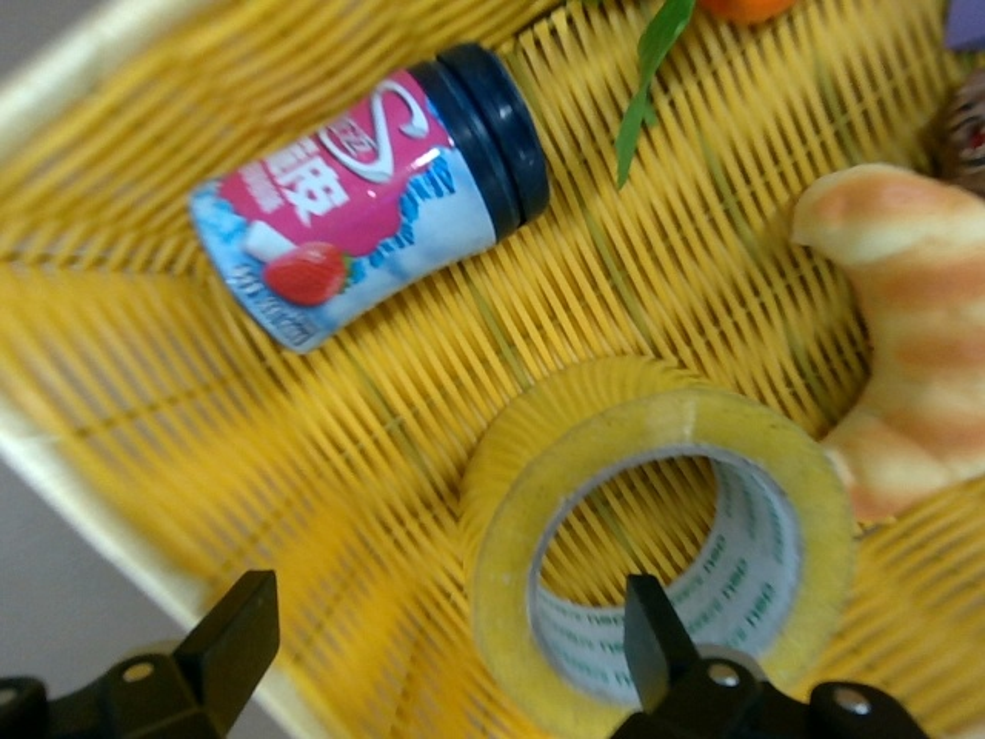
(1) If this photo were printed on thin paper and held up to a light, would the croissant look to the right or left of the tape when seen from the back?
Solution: left
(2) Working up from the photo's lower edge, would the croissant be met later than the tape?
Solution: yes
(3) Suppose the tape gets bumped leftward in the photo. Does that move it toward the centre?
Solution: yes
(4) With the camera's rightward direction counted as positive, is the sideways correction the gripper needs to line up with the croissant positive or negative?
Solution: positive
